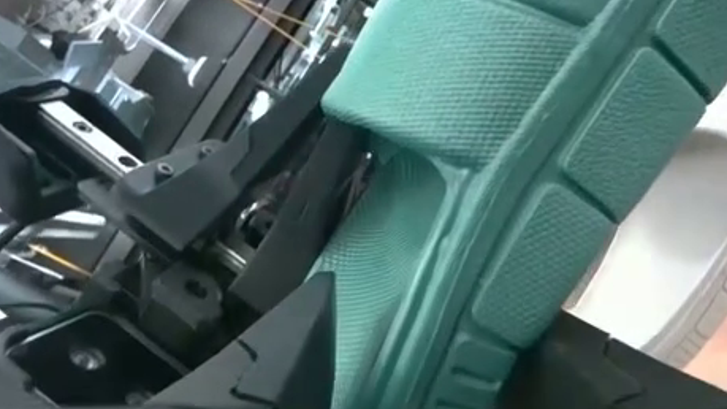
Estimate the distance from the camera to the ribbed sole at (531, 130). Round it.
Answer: 8cm
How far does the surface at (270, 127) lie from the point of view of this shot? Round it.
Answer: 15cm
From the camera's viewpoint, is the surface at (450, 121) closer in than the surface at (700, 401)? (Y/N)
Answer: N
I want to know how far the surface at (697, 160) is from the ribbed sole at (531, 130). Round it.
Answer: 29cm
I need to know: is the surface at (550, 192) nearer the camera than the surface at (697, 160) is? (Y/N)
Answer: Y
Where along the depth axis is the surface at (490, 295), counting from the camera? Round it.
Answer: 8cm
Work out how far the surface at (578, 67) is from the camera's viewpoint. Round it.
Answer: 8cm
